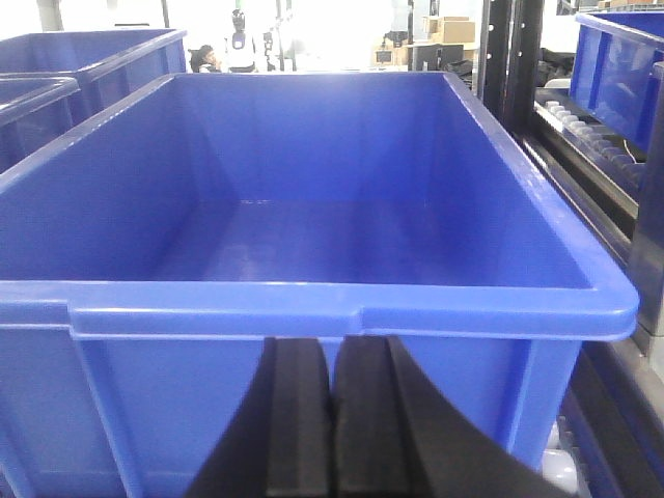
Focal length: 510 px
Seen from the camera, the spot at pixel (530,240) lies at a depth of 293 millimeters.
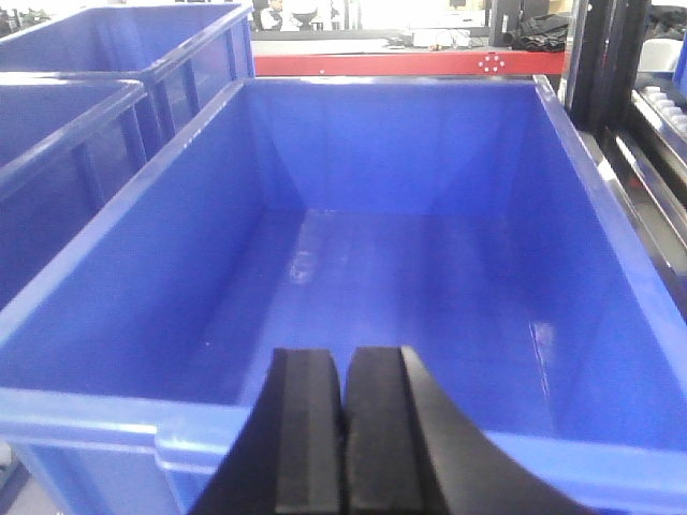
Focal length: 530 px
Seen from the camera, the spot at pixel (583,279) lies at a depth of 370 millimeters.
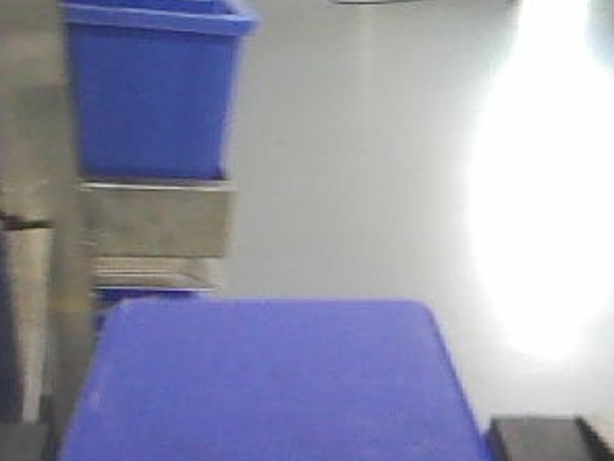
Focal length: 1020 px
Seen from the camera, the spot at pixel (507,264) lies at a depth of 2494 millimeters.
